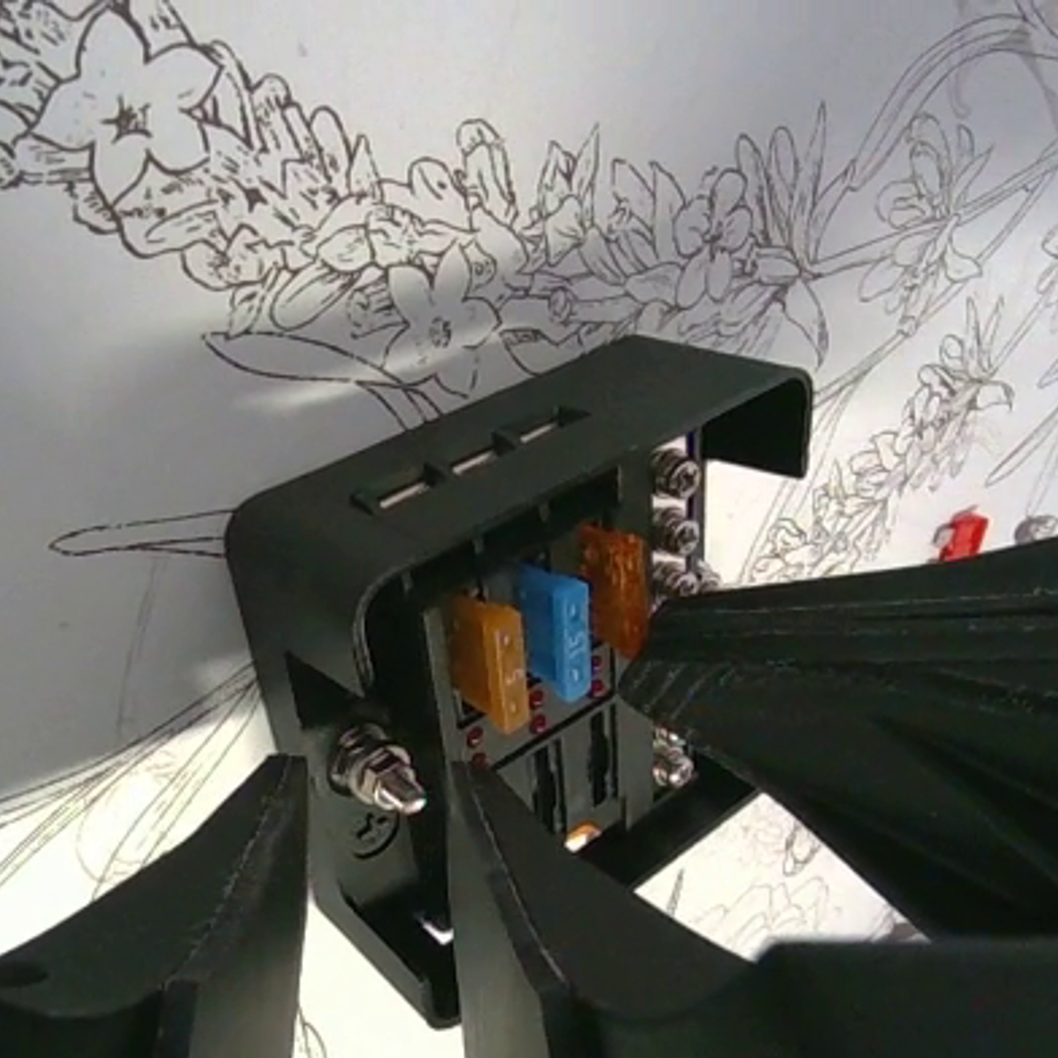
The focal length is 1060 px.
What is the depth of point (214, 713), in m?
0.159
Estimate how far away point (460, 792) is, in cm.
12.8
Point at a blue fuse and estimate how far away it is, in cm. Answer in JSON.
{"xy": [551, 600], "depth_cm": 14.6}
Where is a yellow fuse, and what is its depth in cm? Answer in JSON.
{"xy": [489, 676], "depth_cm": 14.4}
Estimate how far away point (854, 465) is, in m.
0.242
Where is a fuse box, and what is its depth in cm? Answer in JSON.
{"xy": [449, 592], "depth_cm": 14.3}
